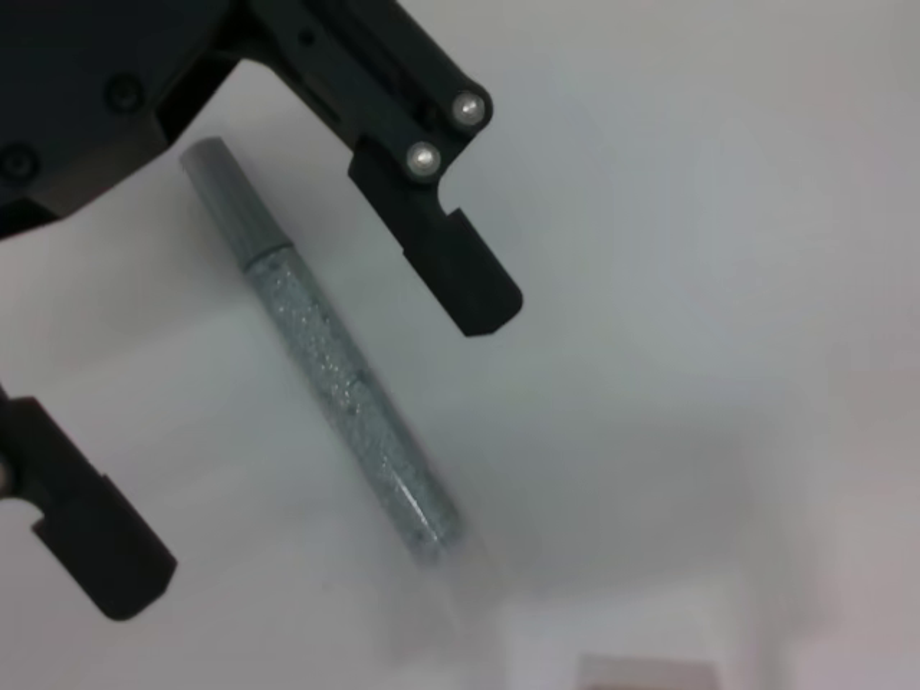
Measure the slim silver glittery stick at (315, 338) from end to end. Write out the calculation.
Actual size ~ 11.1 cm
Edge pixels: (196, 145), (444, 547)
Size in pixels = sqrt((444 - 196)**2 + (547 - 145)**2) = 472 px
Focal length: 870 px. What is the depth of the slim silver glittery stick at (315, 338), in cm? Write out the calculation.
Distance = focal length * actual size / size in pixels = 870 * 11.1 / 472 = 20.5 cm
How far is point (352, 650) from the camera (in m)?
0.20
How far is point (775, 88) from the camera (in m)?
0.23
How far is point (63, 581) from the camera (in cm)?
20.5
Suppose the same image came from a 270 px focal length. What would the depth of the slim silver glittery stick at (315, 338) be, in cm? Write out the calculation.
Distance = focal length * actual size / size in pixels = 270 * 11.1 / 472 = 6.3 cm
